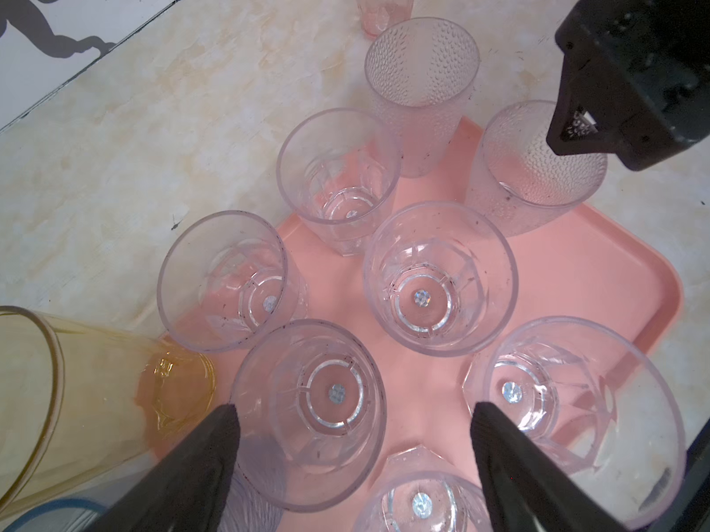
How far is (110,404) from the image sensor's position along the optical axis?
14.5cm

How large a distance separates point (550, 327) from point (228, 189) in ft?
0.984

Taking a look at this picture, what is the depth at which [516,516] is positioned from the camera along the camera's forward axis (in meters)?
0.079

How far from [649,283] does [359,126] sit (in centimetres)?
25.1

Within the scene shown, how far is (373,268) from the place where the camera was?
0.606 ft

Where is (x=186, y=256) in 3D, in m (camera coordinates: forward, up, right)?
(0.198, 0.007, -0.113)

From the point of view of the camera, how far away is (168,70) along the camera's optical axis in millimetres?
372

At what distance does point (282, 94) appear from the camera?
1.107 ft

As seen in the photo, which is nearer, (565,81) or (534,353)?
(565,81)

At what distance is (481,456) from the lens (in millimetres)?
92

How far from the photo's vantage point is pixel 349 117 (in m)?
0.209

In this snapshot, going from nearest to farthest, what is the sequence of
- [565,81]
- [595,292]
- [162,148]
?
[565,81] < [595,292] < [162,148]

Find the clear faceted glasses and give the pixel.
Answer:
(439,276)

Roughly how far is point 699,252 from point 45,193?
2.112ft

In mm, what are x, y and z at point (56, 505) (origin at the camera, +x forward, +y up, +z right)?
(108, -79, -106)

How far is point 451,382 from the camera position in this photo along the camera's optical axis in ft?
0.764

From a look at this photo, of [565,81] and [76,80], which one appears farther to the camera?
[76,80]

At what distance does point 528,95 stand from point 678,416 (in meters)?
0.278
